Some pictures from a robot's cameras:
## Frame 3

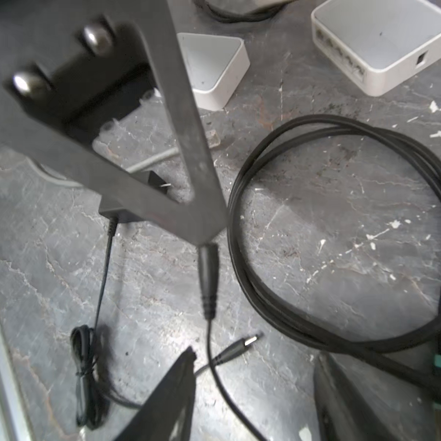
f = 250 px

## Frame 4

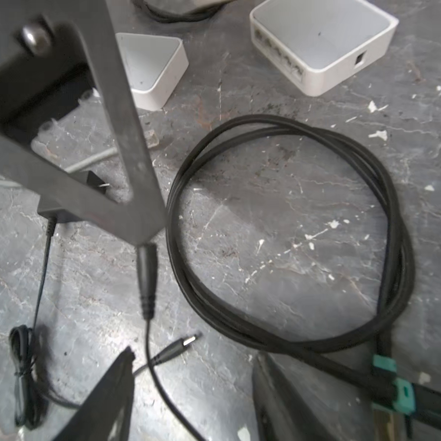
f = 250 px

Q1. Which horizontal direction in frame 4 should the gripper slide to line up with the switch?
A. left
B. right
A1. B. right

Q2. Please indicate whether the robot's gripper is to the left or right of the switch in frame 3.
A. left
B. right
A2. A. left

